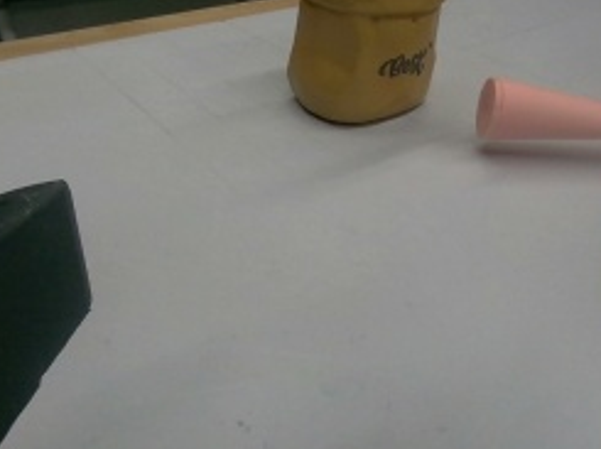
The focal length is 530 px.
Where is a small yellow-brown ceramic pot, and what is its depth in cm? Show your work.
Pixel: (361, 62)
Opposite edges: (296, 23), (432, 44)
Apparent size = √((432 − 296)² + (44 − 23)²) = 138 px
Actual size ≈ 7.4 cm
Distance = focal length × actual size / apparent size = 530 × 7.4 / 138 = 28.4 cm
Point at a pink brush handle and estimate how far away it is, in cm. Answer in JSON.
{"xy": [523, 111], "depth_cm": 25.5}
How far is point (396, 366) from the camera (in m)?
0.169
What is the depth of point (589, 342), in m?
0.180
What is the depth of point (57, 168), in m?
0.251
